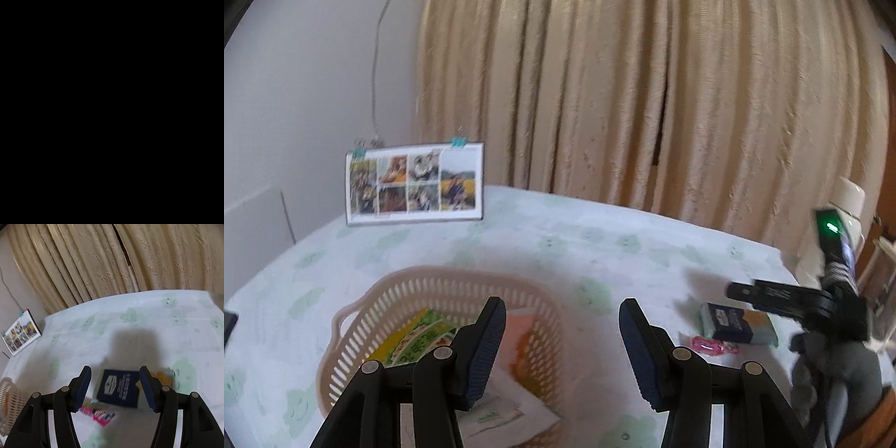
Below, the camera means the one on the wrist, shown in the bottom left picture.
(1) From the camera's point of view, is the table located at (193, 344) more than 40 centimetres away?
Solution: No.
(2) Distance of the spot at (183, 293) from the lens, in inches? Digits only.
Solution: 9.3
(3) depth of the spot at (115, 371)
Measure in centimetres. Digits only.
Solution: 15.5
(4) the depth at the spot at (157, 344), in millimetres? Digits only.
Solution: 178
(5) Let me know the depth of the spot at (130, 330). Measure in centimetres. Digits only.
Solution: 22.7
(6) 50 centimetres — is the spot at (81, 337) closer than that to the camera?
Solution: Yes.
